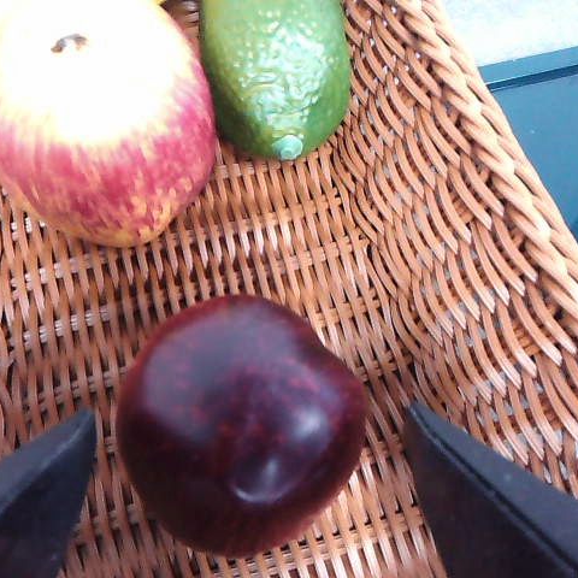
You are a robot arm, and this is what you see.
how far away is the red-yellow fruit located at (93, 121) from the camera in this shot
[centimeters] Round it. Estimated at 14 centimeters.
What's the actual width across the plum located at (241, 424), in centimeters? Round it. Approximately 6 centimeters.
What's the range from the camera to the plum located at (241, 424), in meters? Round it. That's 0.12 meters.
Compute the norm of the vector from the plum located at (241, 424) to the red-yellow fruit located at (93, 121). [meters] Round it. The distance is about 0.09 meters.
